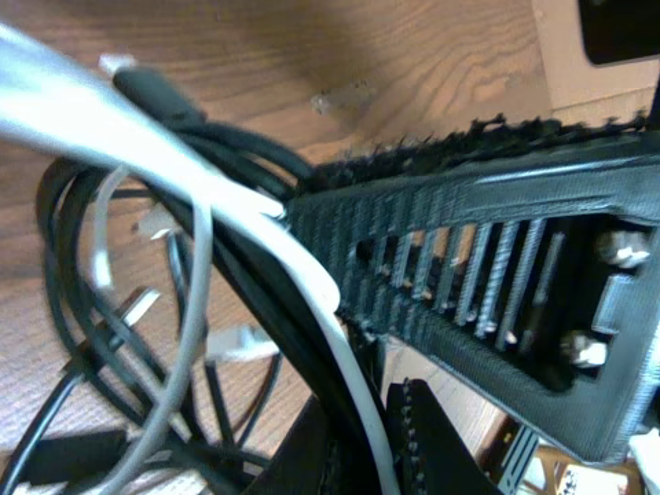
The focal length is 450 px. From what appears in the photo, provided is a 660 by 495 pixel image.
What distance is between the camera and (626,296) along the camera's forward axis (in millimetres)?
72

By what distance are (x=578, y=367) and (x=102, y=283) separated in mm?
222

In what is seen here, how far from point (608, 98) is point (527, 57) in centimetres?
14.8

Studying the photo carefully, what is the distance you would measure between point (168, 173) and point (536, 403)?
0.081 m

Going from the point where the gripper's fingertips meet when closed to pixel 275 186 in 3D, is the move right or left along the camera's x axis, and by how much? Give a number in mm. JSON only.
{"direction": "left", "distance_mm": 20}

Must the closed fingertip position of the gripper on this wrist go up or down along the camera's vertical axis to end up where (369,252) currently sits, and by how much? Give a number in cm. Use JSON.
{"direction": "up", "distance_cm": 3.3}

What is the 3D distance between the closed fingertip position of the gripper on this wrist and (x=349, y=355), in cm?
2.0

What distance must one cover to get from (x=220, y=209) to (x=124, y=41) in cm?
21.3

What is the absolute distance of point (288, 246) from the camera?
86 mm

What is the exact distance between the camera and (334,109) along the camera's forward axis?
0.360 m

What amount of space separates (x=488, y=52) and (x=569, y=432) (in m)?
0.580

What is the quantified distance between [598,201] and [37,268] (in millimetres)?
234

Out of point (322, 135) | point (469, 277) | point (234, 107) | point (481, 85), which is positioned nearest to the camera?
point (469, 277)

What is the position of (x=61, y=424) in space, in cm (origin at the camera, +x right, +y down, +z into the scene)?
(-12.7, 8.4, 22.3)

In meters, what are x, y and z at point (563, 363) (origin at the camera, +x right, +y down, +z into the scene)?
(0.045, 0.022, 0.081)

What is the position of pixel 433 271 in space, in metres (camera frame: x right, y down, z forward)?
(0.021, 0.005, 0.087)

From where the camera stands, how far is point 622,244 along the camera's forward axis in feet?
0.231

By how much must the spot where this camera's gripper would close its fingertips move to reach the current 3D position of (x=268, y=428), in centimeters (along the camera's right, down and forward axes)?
(-4.9, 8.7, 20.9)

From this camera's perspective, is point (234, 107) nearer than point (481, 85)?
Yes

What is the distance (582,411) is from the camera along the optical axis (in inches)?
3.07

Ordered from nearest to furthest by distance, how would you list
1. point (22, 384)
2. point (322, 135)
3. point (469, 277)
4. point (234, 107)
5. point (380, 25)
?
point (469, 277)
point (22, 384)
point (234, 107)
point (322, 135)
point (380, 25)

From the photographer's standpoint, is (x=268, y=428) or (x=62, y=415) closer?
(x=62, y=415)

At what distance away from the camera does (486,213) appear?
0.249 ft

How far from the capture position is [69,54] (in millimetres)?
232

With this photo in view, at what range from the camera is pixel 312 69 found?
34.5 cm

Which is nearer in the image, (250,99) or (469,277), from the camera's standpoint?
(469,277)

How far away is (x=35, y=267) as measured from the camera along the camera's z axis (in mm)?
219
